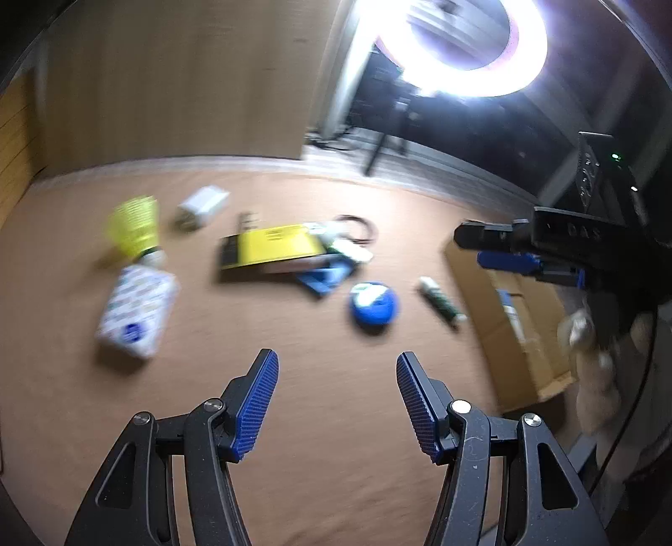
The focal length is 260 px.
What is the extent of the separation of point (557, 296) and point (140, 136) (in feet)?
2.39

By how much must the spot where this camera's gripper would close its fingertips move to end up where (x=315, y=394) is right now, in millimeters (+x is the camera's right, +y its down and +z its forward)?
(-18, 57, 76)

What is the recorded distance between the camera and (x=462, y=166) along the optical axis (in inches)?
23.93

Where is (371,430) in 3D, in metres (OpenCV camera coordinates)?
(0.029, 0.126, 0.199)

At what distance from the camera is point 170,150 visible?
319 mm

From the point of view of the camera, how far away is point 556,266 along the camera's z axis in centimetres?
15.9

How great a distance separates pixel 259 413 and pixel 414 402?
2.32 inches

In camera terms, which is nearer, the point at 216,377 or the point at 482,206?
the point at 216,377

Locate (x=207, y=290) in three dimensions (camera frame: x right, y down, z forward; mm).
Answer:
(-127, 4, 229)

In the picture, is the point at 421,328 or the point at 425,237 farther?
the point at 425,237

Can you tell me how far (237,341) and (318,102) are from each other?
0.47 metres

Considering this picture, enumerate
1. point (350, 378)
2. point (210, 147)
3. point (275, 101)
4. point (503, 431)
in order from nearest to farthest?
point (503, 431) → point (350, 378) → point (275, 101) → point (210, 147)

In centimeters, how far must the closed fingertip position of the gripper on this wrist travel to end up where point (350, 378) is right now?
10.4

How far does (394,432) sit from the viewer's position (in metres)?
0.20

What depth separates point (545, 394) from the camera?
9.39 inches

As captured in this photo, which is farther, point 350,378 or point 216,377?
point 350,378

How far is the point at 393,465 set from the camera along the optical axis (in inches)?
7.27

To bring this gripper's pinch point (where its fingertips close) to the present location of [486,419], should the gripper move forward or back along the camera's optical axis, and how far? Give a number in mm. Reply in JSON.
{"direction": "back", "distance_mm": 65}

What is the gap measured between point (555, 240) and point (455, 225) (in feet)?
1.17

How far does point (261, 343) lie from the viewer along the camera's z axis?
21.7 cm

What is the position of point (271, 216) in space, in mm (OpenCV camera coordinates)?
(-82, -87, 305)

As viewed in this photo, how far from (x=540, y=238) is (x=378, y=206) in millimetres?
302

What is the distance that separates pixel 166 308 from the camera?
0.20 m

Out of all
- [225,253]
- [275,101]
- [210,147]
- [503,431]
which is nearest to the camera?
[503,431]

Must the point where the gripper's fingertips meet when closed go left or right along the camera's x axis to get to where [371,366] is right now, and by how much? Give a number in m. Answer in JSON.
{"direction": "right", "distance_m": 0.032}

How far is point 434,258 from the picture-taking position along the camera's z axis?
34.7 centimetres

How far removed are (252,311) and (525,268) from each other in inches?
9.72
